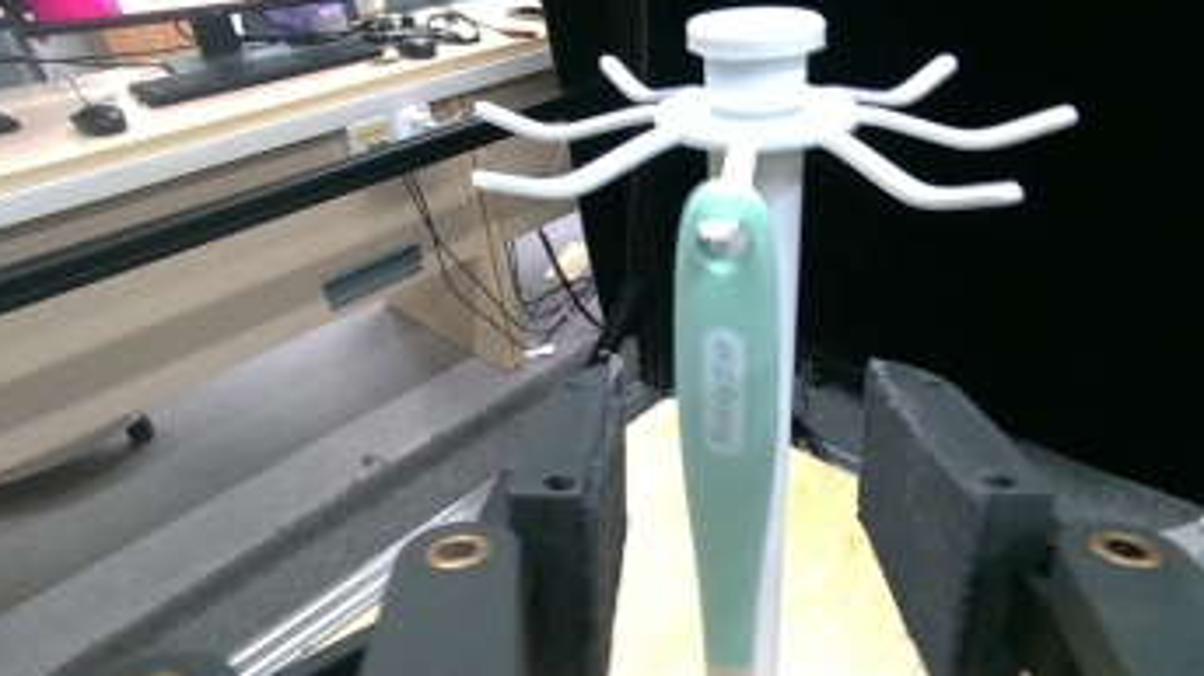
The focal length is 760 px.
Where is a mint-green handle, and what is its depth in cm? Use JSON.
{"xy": [726, 341], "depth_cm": 12.4}
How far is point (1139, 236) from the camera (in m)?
1.17
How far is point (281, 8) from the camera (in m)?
1.57
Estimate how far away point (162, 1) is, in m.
1.41
